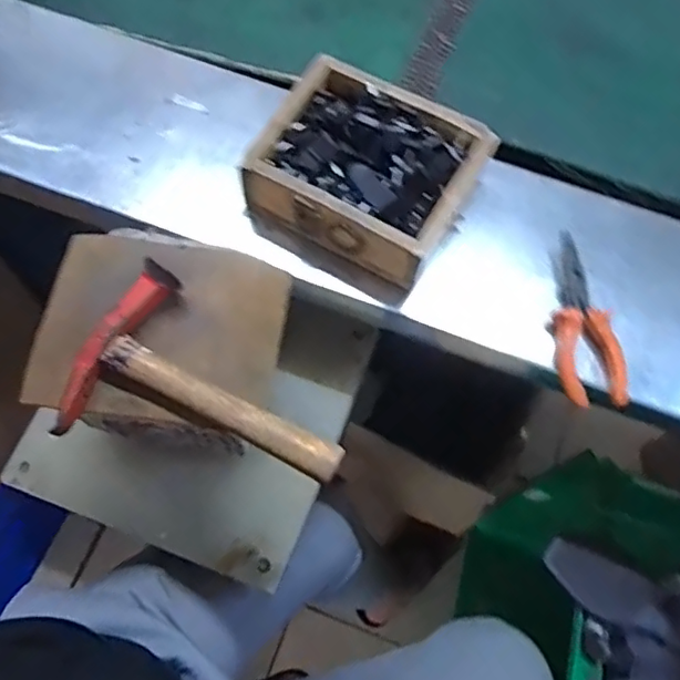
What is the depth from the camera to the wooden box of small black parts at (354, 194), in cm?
59.8
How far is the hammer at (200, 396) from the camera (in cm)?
48.0
